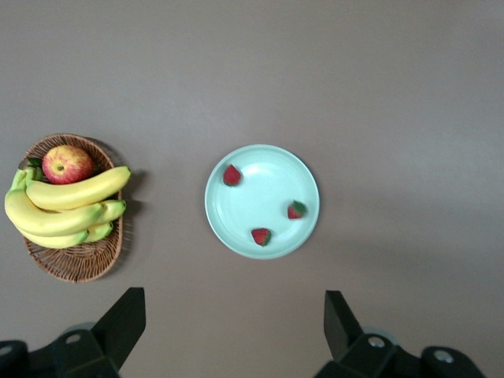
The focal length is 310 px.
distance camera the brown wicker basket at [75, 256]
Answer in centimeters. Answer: 59.7 cm.
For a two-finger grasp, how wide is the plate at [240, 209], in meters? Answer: 0.204 m.
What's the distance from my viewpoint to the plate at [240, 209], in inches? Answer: 21.7 in.
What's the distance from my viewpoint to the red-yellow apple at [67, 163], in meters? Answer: 0.511 m.
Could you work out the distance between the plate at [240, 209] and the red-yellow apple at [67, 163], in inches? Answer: 12.0 in.
